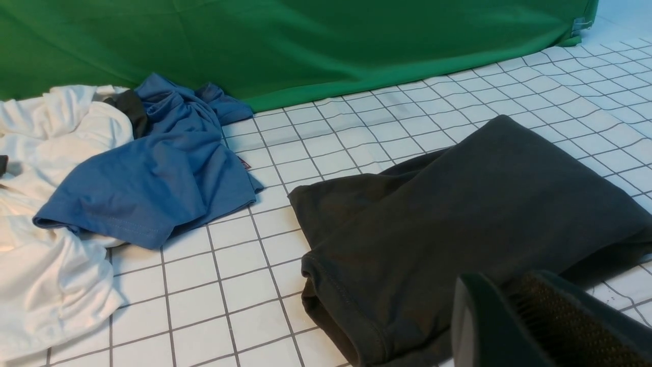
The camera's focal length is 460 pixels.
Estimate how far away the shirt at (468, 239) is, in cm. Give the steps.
Real span: about 32.3 cm
Opposite edges: (301, 298), (618, 187)
Span in pixels = sqrt((618 - 301)^2 + (298 - 187)^2) = 336 px
Distance from the camera = focal length * real span / span in pixels = 460 * 32.3 / 336 = 44.2 cm
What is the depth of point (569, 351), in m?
0.089
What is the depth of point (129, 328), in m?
0.396
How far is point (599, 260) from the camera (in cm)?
43.8
